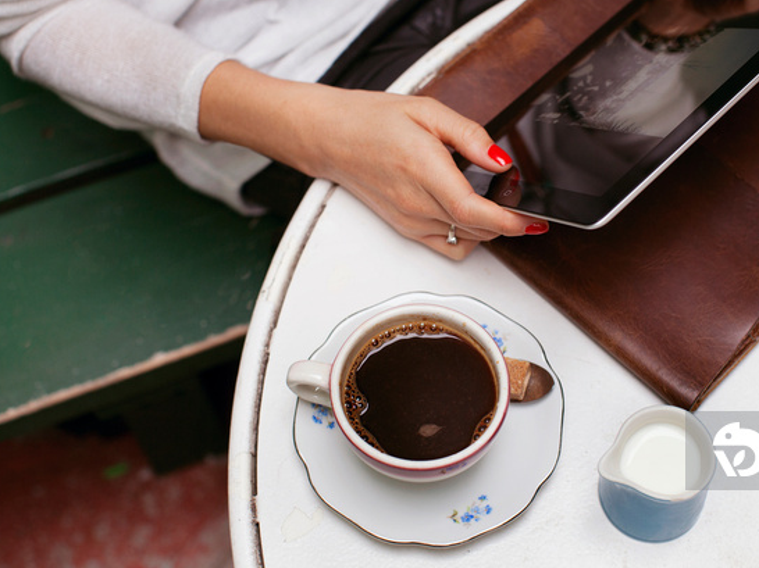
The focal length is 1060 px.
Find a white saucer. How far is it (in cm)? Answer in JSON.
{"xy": [452, 495], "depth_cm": 53.3}
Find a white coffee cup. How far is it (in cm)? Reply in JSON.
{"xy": [356, 343], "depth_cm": 52.1}
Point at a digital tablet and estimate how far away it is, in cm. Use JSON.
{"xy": [654, 84], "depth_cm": 58.1}
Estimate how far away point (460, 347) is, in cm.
53.1
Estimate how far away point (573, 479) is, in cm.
54.2
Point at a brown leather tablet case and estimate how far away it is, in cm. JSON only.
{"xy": [697, 207], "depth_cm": 60.2}
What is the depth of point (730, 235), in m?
0.593
